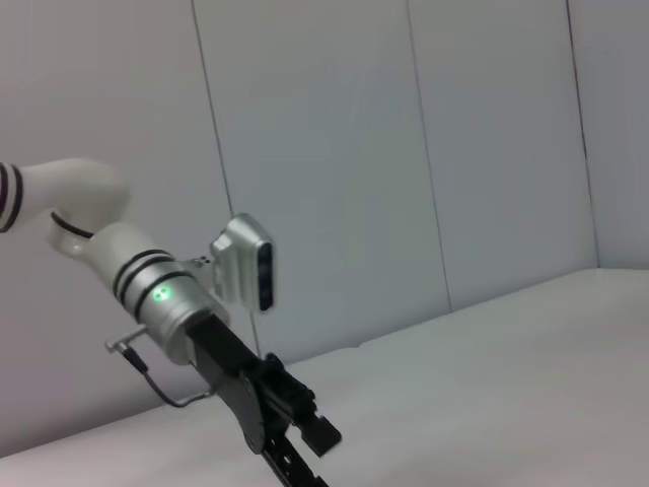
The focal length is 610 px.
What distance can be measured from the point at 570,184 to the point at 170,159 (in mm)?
802

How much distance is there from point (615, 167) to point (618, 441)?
81.0 centimetres

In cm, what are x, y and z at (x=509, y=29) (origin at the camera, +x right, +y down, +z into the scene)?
(33.8, -40.7, 117.0)

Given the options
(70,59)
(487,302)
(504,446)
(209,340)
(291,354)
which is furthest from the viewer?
(487,302)

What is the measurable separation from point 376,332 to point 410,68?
18.26 inches

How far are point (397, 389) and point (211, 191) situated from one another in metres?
0.405

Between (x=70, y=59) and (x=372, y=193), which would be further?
(x=372, y=193)

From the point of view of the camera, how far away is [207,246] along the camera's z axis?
93.0 cm

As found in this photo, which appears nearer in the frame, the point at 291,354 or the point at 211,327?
the point at 211,327

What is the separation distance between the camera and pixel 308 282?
1.004 meters

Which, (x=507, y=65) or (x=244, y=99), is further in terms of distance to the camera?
(x=507, y=65)

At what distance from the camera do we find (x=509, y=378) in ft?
2.415

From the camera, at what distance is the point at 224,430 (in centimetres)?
73.5

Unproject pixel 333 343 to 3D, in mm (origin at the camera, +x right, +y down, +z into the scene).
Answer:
(4, 163, 1025)

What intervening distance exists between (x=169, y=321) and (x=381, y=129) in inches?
26.69

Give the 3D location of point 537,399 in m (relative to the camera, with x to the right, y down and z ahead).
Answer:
(0.221, 0.164, 0.660)

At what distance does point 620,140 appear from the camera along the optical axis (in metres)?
1.192

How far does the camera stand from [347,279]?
1.037 m

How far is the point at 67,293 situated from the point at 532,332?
0.663 m

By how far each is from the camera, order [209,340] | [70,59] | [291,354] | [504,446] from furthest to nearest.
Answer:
1. [291,354]
2. [70,59]
3. [504,446]
4. [209,340]

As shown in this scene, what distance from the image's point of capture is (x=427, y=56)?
1093 millimetres

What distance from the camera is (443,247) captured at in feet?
3.703

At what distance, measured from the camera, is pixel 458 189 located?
114.0cm
